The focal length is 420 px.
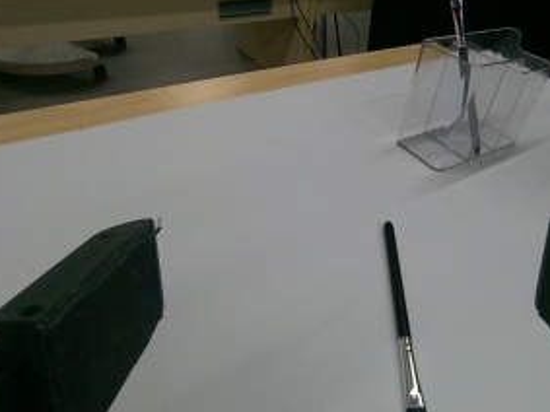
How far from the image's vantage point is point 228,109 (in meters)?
0.442

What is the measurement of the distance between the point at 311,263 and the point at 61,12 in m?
1.307

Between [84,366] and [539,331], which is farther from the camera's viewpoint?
[539,331]

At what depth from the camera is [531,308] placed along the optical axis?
0.859 ft

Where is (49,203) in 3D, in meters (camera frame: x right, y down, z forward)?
(-0.163, -0.002, 0.318)

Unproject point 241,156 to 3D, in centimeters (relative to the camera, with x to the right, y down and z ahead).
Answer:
(-2.8, -4.4, 37.8)

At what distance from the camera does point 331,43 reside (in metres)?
1.899

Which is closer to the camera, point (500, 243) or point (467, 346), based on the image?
point (467, 346)

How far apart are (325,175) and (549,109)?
333 mm

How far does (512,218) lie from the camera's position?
33.1 centimetres

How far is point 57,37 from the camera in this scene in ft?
4.246

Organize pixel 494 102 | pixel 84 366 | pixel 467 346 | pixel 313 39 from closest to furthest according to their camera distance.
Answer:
pixel 84 366, pixel 467 346, pixel 494 102, pixel 313 39

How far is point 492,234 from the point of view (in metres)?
0.315

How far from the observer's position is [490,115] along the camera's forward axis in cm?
36.3

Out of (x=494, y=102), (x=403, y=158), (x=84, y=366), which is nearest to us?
(x=84, y=366)

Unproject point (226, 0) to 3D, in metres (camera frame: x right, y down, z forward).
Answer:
(-0.165, -0.709, 1.479)

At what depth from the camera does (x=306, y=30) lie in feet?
5.515

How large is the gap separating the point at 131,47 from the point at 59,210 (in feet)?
6.601

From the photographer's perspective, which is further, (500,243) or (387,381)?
(500,243)

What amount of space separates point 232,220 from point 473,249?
0.588 ft

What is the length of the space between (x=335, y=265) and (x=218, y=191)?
113 mm

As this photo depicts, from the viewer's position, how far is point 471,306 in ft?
0.859

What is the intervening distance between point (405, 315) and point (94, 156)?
0.279m
